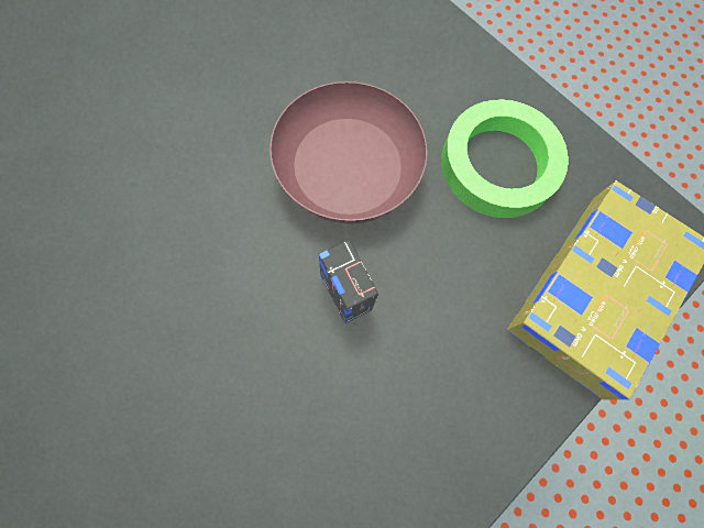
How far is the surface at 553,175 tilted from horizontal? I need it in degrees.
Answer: 0 deg.
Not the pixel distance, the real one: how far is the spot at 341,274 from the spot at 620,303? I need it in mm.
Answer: 227 millimetres.
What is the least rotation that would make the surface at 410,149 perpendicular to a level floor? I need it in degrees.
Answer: 39 deg.
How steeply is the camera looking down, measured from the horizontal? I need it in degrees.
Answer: 73 deg.
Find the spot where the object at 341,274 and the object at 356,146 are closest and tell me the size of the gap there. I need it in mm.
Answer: 26 millimetres.
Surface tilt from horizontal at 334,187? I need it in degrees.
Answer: 0 deg.
